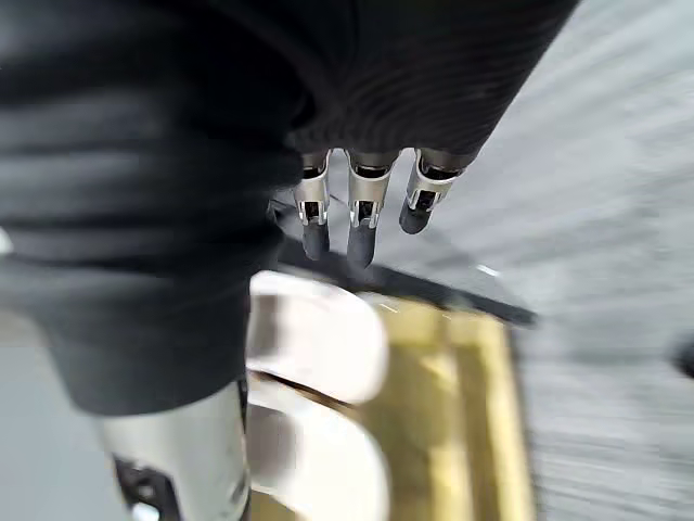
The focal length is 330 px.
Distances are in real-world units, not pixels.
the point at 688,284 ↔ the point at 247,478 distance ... 63.3cm
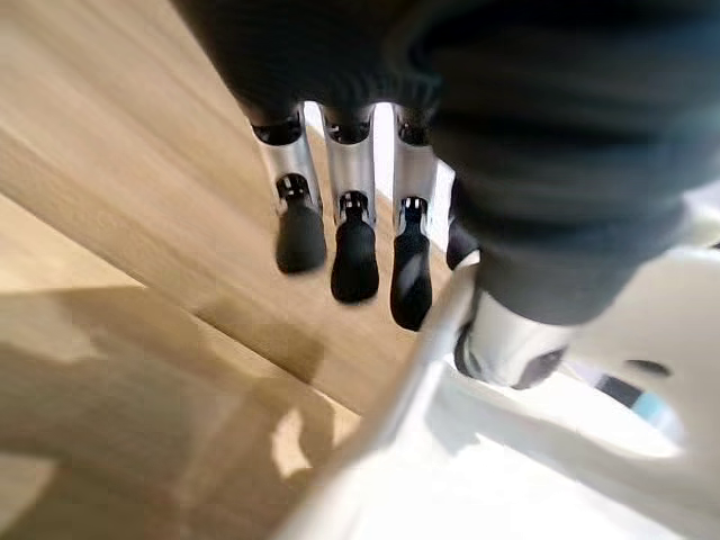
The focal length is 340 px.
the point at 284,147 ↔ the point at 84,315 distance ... 7.5cm
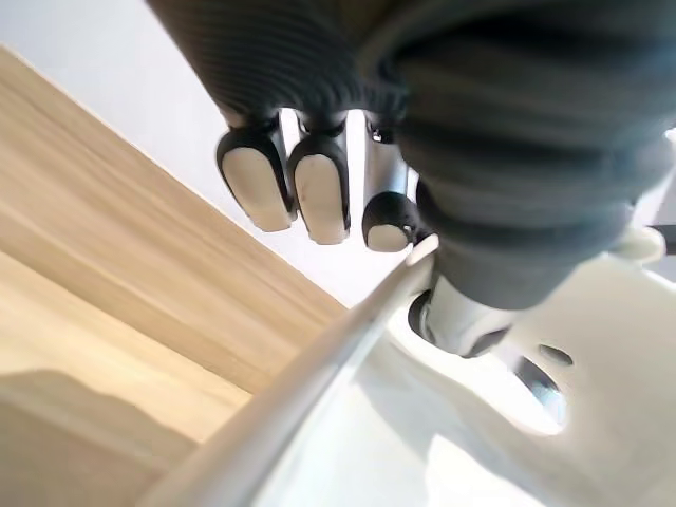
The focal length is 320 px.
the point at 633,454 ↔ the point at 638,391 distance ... 3.0cm
